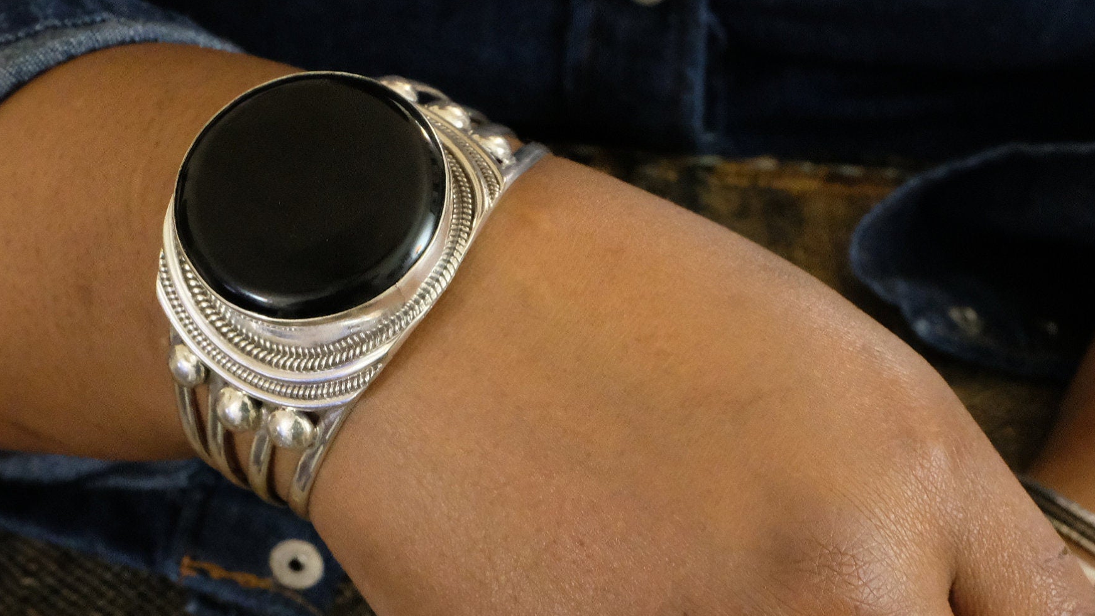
So how far away from us is the silver jewelry at x=334, y=346 in this picture? A rough figure will do. 26 cm
Can you estimate how far the spot at x=1065, y=26 is from the silver jewelry at x=334, y=346? A rough figure will do. 21 cm
In this picture, how far from the camera is the spot at x=1065, y=26? A rough figure will do. 38 cm
